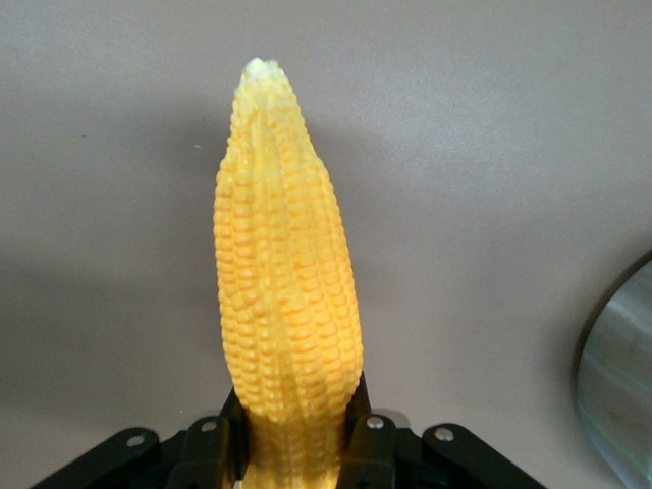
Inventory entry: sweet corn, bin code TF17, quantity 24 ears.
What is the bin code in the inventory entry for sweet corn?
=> The bin code is TF17.
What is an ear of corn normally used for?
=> It is normally cooked and eaten as food.
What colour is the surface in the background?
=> The surface in the background is grey.
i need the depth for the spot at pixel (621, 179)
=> 25.8 cm
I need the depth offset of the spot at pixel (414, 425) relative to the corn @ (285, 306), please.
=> 20.1 cm
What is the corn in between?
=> The black gripper fingers
